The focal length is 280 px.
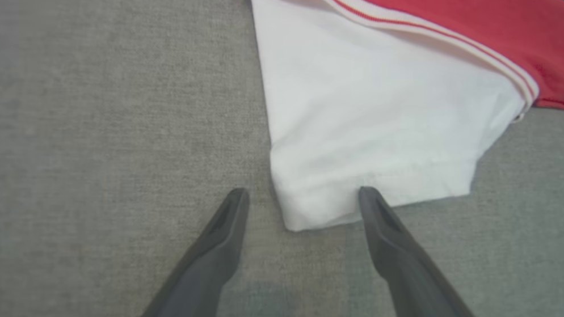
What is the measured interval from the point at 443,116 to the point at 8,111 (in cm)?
16.4

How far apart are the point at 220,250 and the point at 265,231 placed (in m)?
0.030

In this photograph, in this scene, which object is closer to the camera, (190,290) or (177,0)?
(190,290)

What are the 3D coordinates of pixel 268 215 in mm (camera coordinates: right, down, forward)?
(-5, 21, 105)

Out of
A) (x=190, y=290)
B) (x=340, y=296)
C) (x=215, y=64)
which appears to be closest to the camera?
(x=190, y=290)

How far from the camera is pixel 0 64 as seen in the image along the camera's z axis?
108mm

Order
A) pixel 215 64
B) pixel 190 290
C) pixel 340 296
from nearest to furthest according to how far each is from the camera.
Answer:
pixel 190 290, pixel 340 296, pixel 215 64

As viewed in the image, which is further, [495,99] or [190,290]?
[495,99]

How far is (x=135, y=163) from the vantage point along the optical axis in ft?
0.338

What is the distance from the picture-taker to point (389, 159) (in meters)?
0.104

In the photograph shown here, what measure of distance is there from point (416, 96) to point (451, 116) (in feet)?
0.056

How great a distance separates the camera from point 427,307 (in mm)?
58

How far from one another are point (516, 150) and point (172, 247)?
166 mm

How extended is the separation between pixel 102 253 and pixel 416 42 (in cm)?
15.4

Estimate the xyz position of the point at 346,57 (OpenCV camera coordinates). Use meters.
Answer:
(0.029, -0.046, 0.125)

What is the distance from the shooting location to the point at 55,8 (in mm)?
120

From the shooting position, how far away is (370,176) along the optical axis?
10.3cm

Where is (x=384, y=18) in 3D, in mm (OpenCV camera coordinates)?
(48, -67, 128)

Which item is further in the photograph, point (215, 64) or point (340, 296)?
point (215, 64)

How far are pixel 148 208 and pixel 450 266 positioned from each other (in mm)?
118

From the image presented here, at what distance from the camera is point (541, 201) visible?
128mm

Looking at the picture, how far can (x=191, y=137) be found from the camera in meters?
0.109

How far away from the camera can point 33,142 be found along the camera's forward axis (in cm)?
10.0
